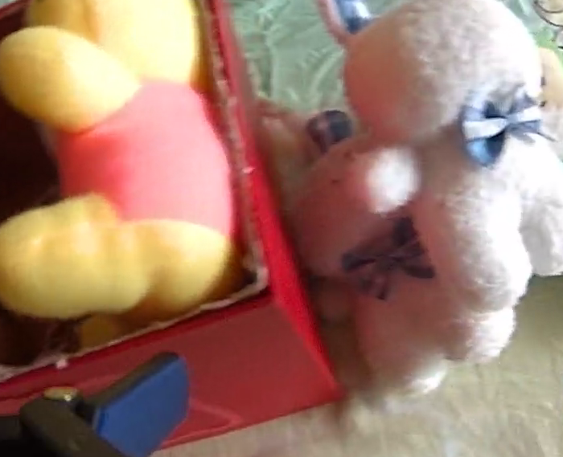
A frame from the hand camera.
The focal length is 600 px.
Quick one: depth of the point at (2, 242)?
roughly 15.0 cm
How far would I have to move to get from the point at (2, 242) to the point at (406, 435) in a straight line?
roughly 19.3 cm
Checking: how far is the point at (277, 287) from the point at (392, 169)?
roughly 7.0 cm
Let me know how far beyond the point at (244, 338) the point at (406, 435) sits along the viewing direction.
roughly 7.7 cm
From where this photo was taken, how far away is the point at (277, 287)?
roughly 16.6 cm
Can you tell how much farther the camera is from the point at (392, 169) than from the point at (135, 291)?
roughly 4.7 cm
